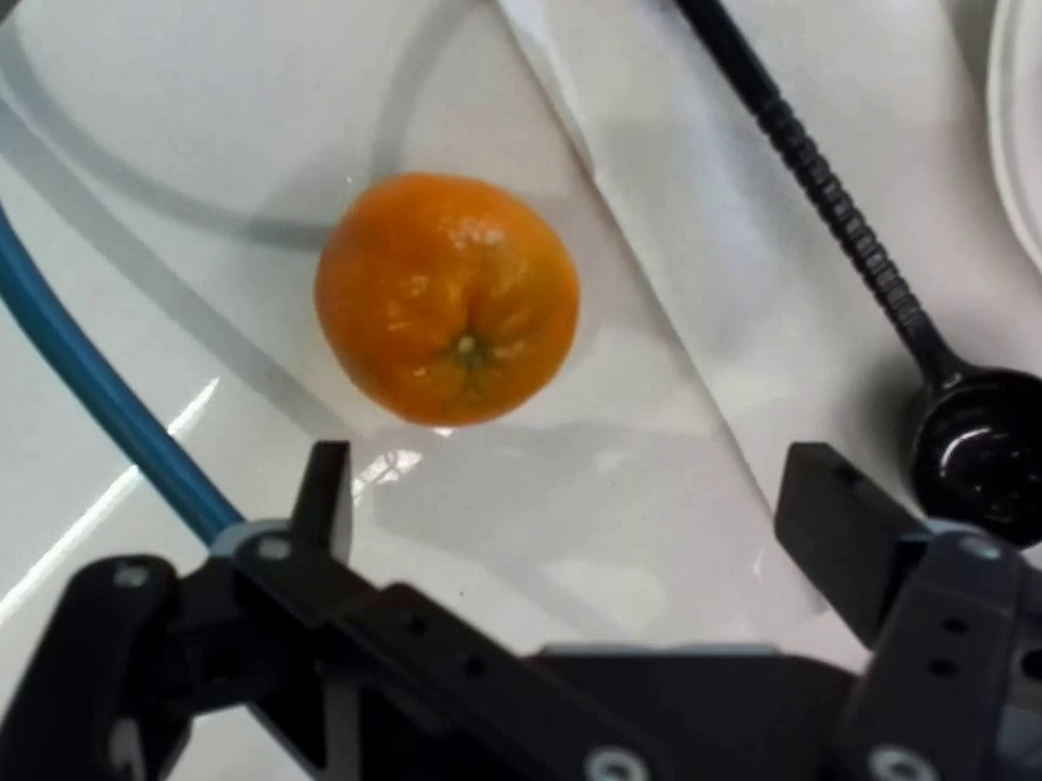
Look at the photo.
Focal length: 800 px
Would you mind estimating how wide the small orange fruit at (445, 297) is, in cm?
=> 5.5 cm.
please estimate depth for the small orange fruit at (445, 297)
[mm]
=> 154 mm.
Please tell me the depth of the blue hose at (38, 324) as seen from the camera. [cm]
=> 13.7 cm.
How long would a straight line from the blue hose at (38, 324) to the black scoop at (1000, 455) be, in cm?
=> 21.1 cm.
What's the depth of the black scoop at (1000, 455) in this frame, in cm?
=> 18.9 cm.
